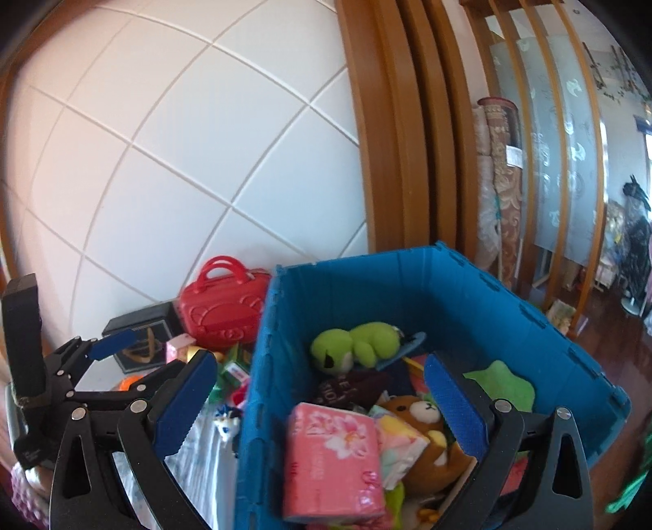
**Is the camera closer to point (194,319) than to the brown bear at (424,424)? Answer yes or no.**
no

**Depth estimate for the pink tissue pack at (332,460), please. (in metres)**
approx. 0.174 m

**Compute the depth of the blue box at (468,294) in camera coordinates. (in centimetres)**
approx. 43.4 cm

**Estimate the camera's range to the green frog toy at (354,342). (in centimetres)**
approx. 54.0 cm

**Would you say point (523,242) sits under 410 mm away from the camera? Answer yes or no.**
no

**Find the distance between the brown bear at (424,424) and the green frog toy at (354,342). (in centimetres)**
approx. 27.9 cm

